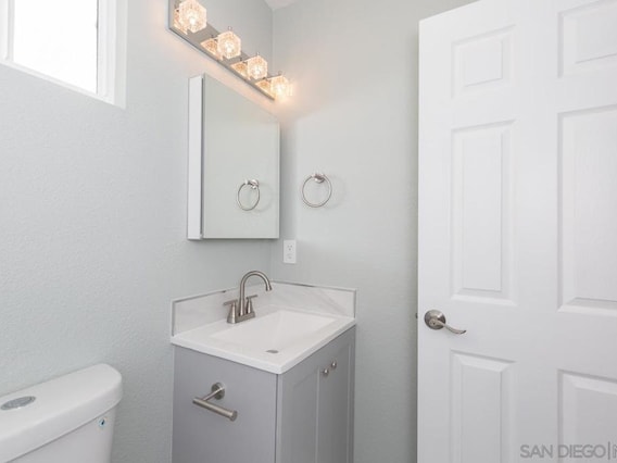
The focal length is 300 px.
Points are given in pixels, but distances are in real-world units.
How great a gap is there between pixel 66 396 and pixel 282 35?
1.79 meters

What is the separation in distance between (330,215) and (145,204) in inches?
32.2

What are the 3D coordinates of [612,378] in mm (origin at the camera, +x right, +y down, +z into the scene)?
(866, 420, 882)

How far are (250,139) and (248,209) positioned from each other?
32cm

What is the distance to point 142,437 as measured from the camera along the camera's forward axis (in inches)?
39.7

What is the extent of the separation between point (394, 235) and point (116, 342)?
3.67 feet

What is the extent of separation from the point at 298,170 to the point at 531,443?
1.39 m

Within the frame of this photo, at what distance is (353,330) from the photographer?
142 centimetres

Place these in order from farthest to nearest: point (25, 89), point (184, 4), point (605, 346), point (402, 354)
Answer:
point (402, 354) → point (184, 4) → point (605, 346) → point (25, 89)

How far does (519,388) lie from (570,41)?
109cm

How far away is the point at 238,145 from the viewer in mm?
1340

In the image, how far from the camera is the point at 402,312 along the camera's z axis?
1334mm

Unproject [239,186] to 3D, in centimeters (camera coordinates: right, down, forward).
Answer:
(-31, -20, 135)

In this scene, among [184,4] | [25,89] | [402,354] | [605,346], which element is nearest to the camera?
[25,89]

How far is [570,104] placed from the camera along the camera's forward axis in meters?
0.93

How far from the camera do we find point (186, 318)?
116 cm

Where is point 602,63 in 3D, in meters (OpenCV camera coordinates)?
(0.86, -0.49, 0.91)

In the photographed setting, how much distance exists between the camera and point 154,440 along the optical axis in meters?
1.05

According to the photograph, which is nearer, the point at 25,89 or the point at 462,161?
the point at 25,89

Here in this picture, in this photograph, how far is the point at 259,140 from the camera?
145 cm

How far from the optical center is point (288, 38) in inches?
64.5

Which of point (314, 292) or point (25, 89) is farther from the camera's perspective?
point (314, 292)

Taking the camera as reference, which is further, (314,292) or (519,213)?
(314,292)
